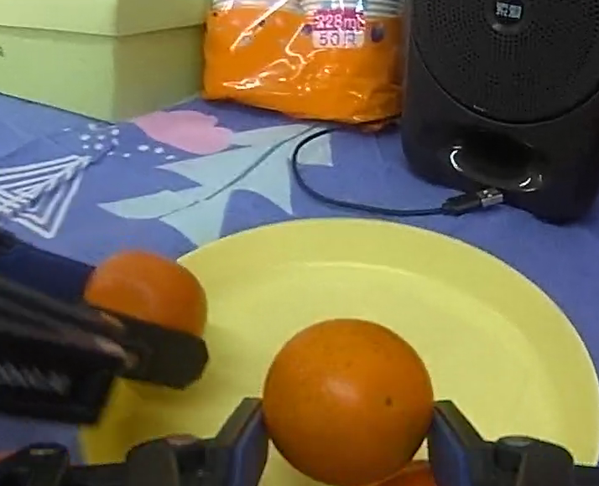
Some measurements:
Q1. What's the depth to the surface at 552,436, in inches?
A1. I'd estimate 7.7 in.

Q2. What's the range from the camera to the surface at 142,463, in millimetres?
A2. Maybe 86 mm.

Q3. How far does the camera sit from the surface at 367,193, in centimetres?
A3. Its depth is about 34.5 cm.

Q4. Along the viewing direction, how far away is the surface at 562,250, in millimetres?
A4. Somewhere near 298 mm.

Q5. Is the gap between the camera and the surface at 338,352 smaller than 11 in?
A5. Yep.

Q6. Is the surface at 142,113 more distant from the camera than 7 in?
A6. Yep.

